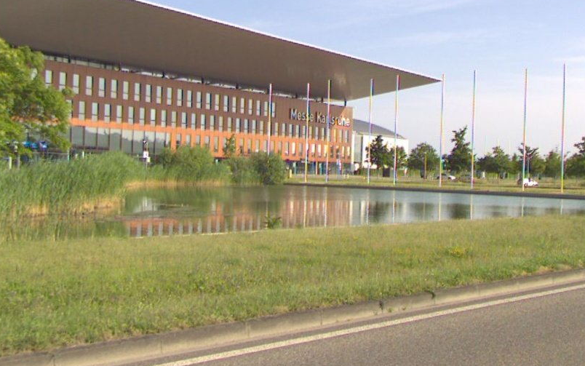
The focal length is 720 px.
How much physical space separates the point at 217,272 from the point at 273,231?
270 inches

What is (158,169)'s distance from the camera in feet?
235

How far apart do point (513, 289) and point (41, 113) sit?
57.2 m

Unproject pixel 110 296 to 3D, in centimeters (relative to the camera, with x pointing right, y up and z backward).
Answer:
(-260, -156, -1017)

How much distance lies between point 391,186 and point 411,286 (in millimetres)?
70648

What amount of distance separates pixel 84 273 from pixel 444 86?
71835 mm

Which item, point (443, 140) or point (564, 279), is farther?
point (443, 140)

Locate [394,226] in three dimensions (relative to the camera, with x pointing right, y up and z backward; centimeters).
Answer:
(294, -122, -2140)

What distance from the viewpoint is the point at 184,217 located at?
26987 millimetres

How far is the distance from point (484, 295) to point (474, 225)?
44.8 feet

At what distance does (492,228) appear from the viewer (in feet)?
73.7

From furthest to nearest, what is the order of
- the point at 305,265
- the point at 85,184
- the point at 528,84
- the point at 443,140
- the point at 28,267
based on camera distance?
1. the point at 443,140
2. the point at 528,84
3. the point at 85,184
4. the point at 305,265
5. the point at 28,267

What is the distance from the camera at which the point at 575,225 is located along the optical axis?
24.0 m

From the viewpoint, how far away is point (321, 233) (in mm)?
18511

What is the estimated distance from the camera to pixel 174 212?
94.6ft

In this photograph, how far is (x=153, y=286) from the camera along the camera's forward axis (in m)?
10.9

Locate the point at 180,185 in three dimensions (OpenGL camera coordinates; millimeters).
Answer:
(-11925, -285, -75283)

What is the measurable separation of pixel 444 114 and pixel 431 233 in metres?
61.5

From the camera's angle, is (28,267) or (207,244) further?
(207,244)

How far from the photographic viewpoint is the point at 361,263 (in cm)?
1413

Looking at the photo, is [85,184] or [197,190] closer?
[85,184]

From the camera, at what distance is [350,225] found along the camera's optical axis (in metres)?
21.6

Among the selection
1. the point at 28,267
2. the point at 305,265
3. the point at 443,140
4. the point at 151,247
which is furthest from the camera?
the point at 443,140
